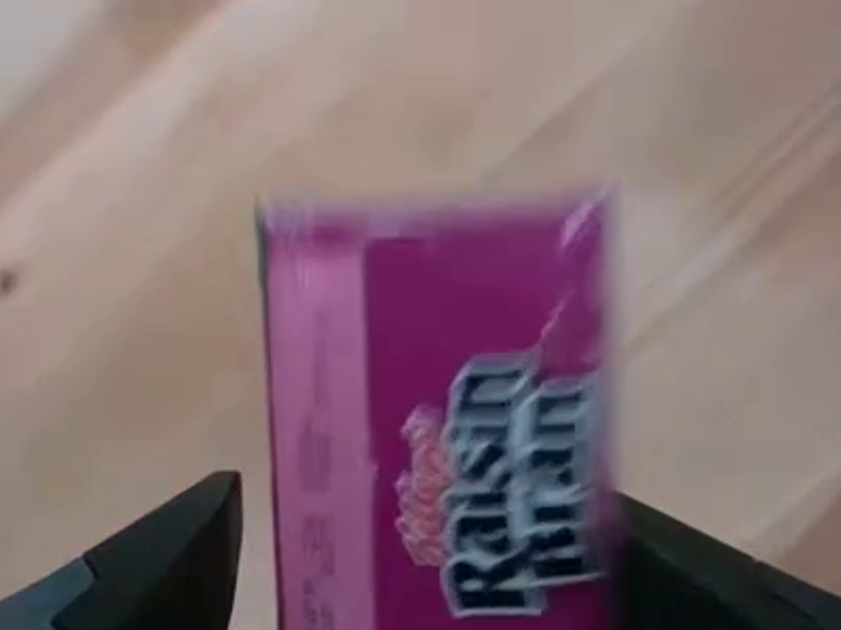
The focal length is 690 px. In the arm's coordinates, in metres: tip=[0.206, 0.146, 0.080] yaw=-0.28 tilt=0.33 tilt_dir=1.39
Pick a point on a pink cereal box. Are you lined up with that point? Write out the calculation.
Pink cereal box: pixel (444, 504)
Spot straight below the gripper: (406, 504)
Gap right in the picture ≈ 0.004 m
Gap up in the picture ≈ 0.005 m
Picture right, in the arm's axes = (cos(yaw), sin(yaw)) = (cos(-0.28), sin(-0.28)) = (0.961, -0.276)
Picture up, in the arm's axes = (-sin(yaw), cos(yaw)) = (0.276, 0.961)
Move = gap right · picture right + gap up · picture up = 0.004 · (0.961, -0.276) + 0.005 · (0.276, 0.961) = (0.005, 0.004) m
Goal = tip + move = (0.206, 0.146) + (0.005, 0.004) = (0.211, 0.150) m
Length of the move = √(0.005² + 0.004²) = 0.006 m
Lined up (within 0.02 m)? 0.006 < 0.02, so yes
